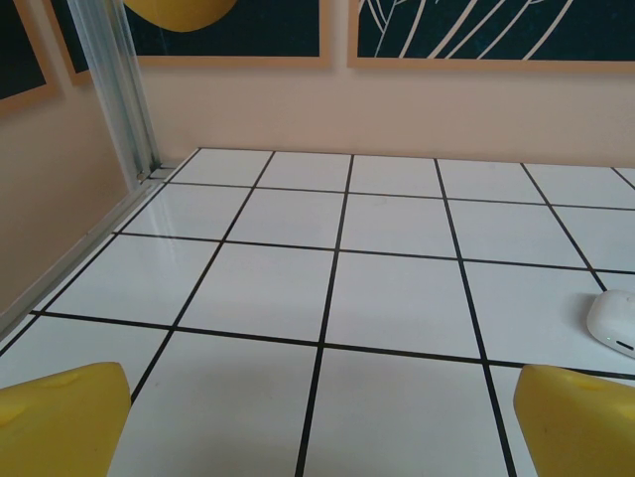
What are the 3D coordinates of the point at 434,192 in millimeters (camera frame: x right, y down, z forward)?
(123, -50, 409)

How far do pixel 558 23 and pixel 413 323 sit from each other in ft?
1.142

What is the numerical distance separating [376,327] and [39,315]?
234mm

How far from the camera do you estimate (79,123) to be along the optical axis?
0.421 m

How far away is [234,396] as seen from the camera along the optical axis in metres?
0.219

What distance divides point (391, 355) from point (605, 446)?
0.595ft

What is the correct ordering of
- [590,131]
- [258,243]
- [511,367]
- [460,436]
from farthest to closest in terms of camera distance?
1. [590,131]
2. [258,243]
3. [511,367]
4. [460,436]

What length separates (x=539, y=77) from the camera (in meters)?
0.416

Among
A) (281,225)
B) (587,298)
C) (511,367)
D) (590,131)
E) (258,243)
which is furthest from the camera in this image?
(590,131)

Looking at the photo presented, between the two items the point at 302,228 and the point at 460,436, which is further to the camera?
the point at 302,228

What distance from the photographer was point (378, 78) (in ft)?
1.441

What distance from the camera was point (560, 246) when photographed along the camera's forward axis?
32.7 cm

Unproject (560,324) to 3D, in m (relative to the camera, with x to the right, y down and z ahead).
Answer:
(0.162, 0.055, 0.258)

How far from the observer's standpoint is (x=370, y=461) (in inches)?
7.43

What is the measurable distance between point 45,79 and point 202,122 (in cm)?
17.0

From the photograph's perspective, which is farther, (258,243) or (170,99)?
(170,99)

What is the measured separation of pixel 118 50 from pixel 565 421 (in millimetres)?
522

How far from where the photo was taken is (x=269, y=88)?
1.515 ft

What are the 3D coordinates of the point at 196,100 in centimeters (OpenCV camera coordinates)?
(-14.6, -17.2, 48.2)

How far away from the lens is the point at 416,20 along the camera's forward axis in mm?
403

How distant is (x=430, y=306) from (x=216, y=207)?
0.228 m

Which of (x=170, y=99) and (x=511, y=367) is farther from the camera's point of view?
(x=170, y=99)

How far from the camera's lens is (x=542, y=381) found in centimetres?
8.4
